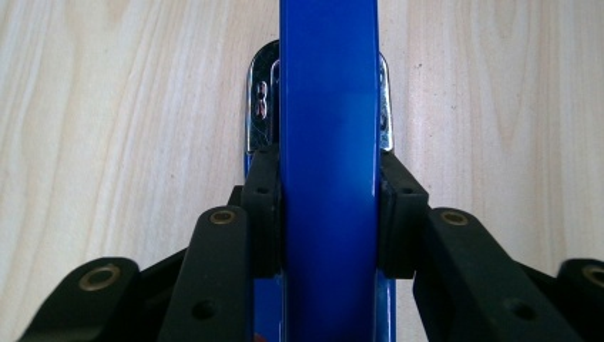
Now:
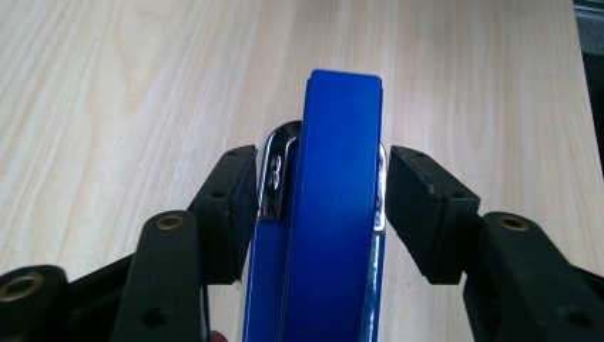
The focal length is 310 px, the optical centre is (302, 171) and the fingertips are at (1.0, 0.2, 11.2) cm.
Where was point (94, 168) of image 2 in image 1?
[81, 85]
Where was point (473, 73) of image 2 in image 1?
out of view
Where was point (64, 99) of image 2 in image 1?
[40, 11]
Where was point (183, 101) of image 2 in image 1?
[171, 6]
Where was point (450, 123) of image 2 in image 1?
[475, 11]
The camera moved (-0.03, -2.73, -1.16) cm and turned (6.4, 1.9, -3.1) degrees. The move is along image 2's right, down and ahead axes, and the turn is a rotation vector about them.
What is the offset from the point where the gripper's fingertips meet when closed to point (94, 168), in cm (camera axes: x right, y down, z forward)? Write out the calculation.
Match in image 1: (81, 85)
Lens distortion: small
Corrected for the turn = (81, 85) rotated by (-6.4, -1.9, 3.1) degrees = (75, 108)
Parallax in y = 108 − 168 = -60 px
Pixels from centre = 108 − 171 = -63 px
Depth = (focal length × move down − pixels from centre × move ahead) ÷ parallax = (310 × (-2.73) − (-63) × (-1.16)) ÷ (-60) = (-846.3 − 73.08) ÷ (-60) = -919.38 ÷ (-60) = 15.3 cm
Right of the camera = (x − centre x) × depth ÷ focal length = (94 − 302) × 15.3 ÷ 310 = -10.3 cm
Down from the camera = (y − centre y) × depth ÷ focal length = (168 − 171) × 15.3 ÷ 310 = -0.1 cm
From the fingertips = (right, down, depth) − fingertips = (-10.3, -0.1, 15.3) − (1.0, 0.2, 11.2) = (-11.3, -0.3, 4.1) cm
Between the fingers? no
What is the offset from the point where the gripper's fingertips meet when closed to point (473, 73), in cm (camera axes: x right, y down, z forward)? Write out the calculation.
Match in image 1: out of view, so can't triangulate
Depth ≈ 17.2 cm
Right of the camera = (x − centre x) × depth ÷ focal length = (473 − 302) × 17.2 ÷ 310 = 9.5 cm
Down from the camera = (y − centre y) × depth ÷ focal length = (73 − 171) × 17.2 ÷ 310 = -5.4 cm
From the fingertips = (right, down, depth) − fingertips = (9.5, -5.4, 17.2) − (1.0, 0.2, 11.2) = (8.5, -5.6, 6.0) cm
Between the fingers? no
